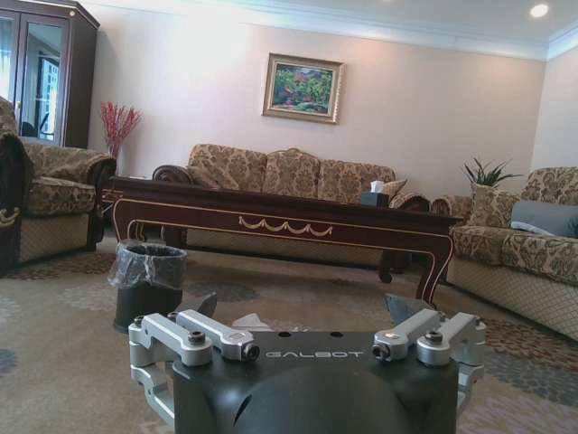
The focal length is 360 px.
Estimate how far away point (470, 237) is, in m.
2.21
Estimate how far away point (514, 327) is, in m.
1.71
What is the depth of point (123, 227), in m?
1.71
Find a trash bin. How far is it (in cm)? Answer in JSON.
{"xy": [147, 271], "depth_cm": 110.9}
